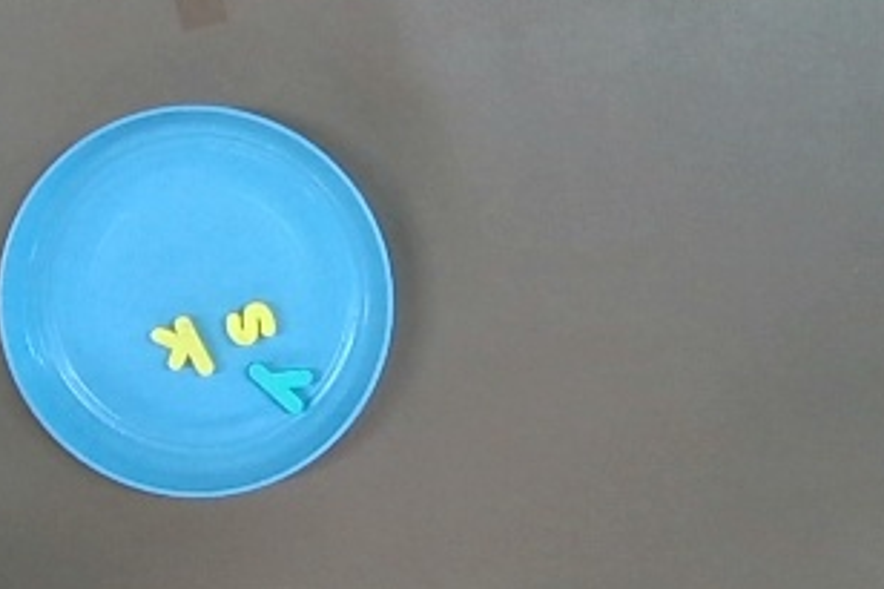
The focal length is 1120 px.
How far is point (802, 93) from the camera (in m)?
0.57
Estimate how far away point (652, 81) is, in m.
0.57
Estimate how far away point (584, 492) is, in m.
0.59
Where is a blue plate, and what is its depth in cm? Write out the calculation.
Pixel: (202, 216)
Edges: (195, 107), (195, 495)
Size in the image = 495 - 107 = 388 px
Physical size ≈ 19.7 cm
Distance = focal length × physical size / size in the image = 1120 × 19.7 / 388 = 56.9 cm
